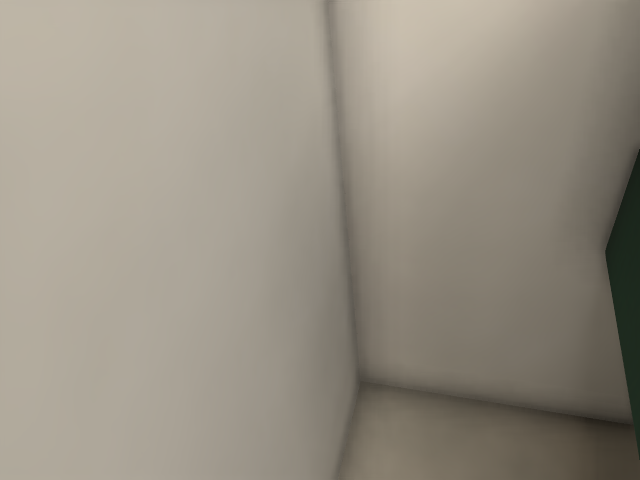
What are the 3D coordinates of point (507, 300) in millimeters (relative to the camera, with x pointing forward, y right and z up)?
(474, 160, -52)

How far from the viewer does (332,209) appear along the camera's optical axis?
0.41 metres

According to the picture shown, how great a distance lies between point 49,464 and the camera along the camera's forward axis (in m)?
0.14

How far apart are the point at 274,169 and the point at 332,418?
28.0cm

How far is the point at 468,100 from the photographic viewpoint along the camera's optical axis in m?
0.36

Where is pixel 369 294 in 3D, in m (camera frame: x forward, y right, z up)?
(0.513, 0.046, -0.050)

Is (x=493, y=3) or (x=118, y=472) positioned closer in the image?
(x=118, y=472)

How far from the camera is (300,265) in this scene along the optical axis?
1.106 ft

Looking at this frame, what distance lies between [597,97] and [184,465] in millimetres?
308

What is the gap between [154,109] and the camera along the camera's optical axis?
16.7cm

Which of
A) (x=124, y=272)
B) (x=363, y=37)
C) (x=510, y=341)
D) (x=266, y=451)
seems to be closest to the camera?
(x=124, y=272)

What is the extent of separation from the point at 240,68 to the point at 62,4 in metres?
0.10

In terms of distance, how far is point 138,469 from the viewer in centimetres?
17.8

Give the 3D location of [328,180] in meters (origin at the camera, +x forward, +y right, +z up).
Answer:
(0.385, 0.006, 0.041)

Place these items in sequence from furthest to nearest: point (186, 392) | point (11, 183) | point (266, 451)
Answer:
point (266, 451)
point (186, 392)
point (11, 183)

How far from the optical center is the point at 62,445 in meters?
0.14

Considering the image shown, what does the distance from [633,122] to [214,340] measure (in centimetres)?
28.8

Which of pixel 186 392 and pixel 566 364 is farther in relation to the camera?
pixel 566 364

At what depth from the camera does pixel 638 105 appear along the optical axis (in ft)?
1.10

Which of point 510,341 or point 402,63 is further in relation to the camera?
point 510,341

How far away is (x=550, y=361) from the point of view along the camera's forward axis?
513 millimetres

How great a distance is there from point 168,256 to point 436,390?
18.44 inches

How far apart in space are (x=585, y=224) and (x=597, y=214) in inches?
0.46
